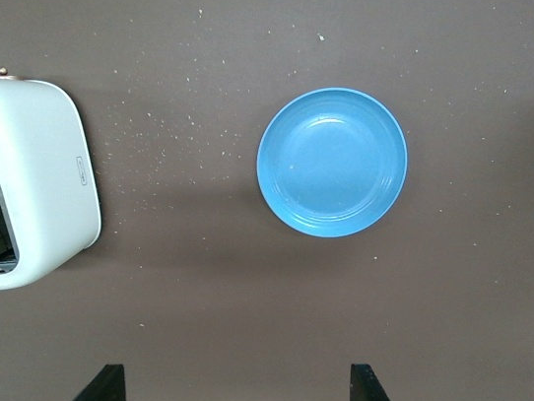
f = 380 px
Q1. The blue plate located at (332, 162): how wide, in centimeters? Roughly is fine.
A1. 20 centimeters

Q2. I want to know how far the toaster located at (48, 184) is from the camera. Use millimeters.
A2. 419 millimeters

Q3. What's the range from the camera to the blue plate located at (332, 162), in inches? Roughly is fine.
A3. 20 inches

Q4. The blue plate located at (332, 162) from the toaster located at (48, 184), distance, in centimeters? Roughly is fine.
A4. 35 centimeters

